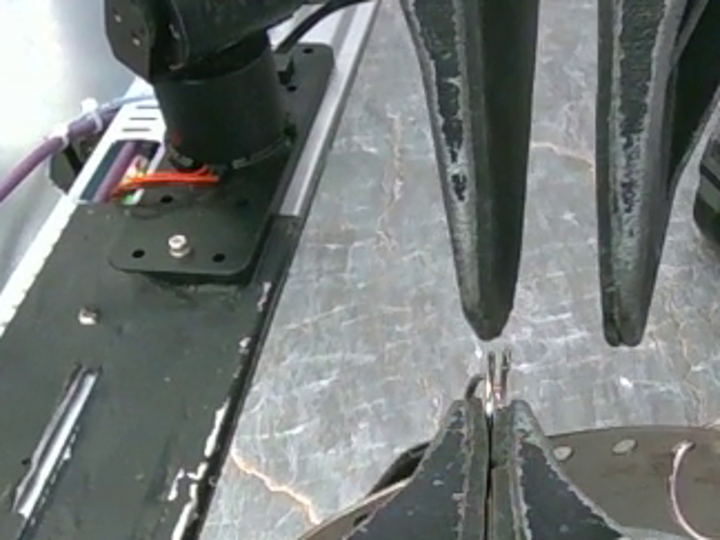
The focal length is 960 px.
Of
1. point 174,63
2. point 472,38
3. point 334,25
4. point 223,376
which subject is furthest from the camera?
point 334,25

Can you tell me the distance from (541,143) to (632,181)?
15.85 inches

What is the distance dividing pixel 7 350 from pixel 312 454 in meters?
0.155

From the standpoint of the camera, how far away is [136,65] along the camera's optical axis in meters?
0.464

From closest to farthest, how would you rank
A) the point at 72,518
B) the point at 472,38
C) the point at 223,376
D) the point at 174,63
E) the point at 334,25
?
1. the point at 472,38
2. the point at 72,518
3. the point at 223,376
4. the point at 174,63
5. the point at 334,25

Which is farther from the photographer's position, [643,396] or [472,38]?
[643,396]

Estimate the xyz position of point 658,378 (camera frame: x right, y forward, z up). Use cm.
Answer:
(12.7, 39.3, -4.6)

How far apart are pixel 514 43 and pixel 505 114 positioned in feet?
0.042

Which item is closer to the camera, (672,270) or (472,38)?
(472,38)

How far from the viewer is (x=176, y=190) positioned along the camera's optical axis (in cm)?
51.0

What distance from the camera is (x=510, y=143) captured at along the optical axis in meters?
0.143

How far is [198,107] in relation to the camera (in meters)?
0.487

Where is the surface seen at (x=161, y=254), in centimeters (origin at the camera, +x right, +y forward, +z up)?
(-9.2, 47.8, 0.7)

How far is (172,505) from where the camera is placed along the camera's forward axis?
0.384 m

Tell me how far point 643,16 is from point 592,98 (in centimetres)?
44.1

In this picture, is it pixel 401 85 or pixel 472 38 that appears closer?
pixel 472 38

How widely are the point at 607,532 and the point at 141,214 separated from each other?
435mm

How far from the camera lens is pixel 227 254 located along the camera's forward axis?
47.1 centimetres

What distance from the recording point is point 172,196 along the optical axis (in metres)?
0.507

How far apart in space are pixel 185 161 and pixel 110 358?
0.399 feet

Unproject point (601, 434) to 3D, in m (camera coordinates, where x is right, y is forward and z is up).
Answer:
(0.097, 0.373, -0.066)

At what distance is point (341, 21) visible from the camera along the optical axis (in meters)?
0.630

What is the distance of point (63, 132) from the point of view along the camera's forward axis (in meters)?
0.564
